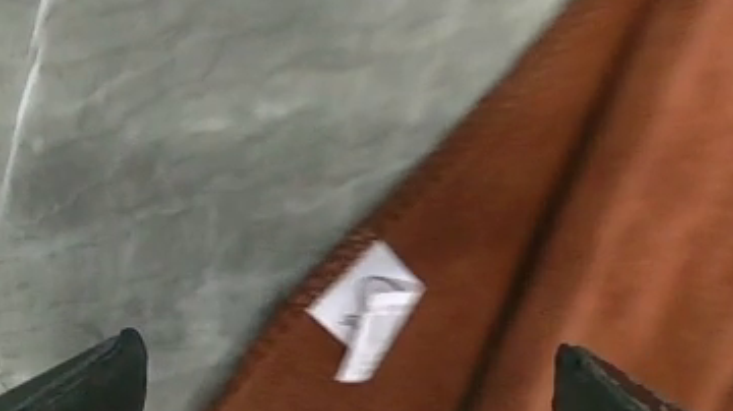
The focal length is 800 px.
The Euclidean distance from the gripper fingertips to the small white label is 5 centimeters.
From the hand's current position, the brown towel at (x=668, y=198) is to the right.
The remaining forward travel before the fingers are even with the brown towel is 8 centimeters.
